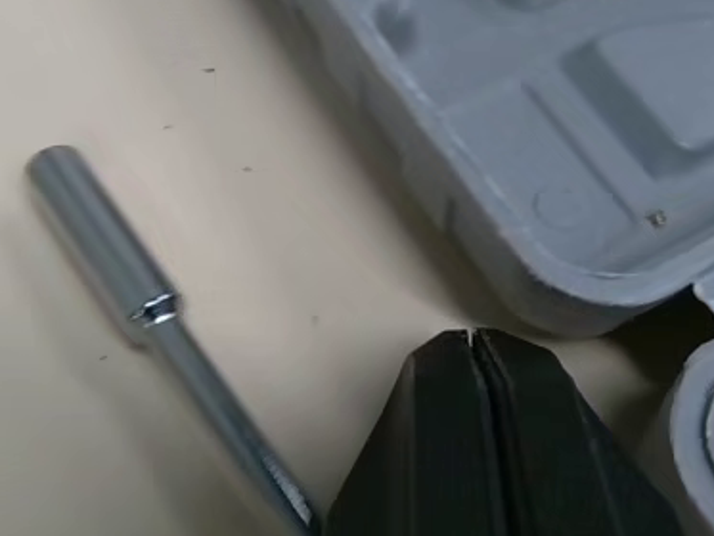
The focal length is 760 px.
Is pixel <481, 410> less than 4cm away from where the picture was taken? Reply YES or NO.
NO
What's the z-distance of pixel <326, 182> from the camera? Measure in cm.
12.5cm.
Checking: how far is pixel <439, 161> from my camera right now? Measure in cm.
Pixel <439, 161> sits about 10.4cm away.
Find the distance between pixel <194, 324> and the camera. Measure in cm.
About 11.4cm.
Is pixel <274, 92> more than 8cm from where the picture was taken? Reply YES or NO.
YES
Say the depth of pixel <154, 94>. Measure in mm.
That's 134mm.
